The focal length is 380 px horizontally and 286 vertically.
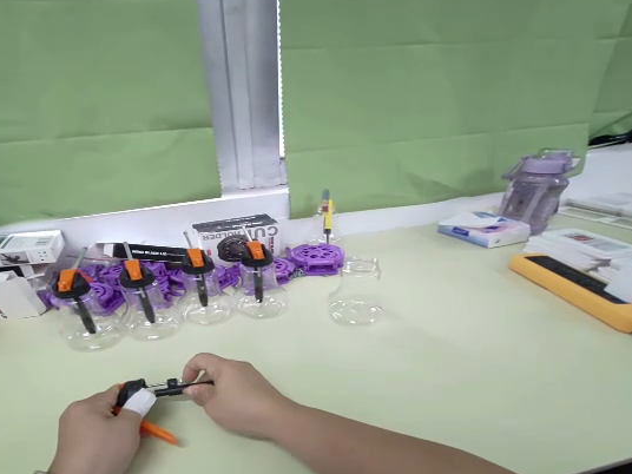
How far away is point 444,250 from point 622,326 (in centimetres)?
31.2

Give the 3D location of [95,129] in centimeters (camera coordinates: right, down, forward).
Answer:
(-31.1, -20.4, 51.1)

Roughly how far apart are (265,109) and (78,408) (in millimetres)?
682

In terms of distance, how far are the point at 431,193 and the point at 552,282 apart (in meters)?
0.356

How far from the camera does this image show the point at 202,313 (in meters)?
0.513

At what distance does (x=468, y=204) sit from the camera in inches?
37.05

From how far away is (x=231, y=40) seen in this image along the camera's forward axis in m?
0.645

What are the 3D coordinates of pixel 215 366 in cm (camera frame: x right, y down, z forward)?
(-9.3, 16.2, 32.8)

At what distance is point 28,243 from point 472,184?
0.887 meters

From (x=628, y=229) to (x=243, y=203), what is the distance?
2.569 feet

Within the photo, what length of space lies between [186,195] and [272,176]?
22.4 cm

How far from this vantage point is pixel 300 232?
0.780 m

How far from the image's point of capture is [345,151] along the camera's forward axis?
0.766 m

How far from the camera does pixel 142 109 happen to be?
0.526 m

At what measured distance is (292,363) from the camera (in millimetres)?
428

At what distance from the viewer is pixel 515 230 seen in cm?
82.1

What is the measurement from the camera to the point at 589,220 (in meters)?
1.001

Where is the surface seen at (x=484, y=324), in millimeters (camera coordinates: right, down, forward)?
(213, 154, 536)
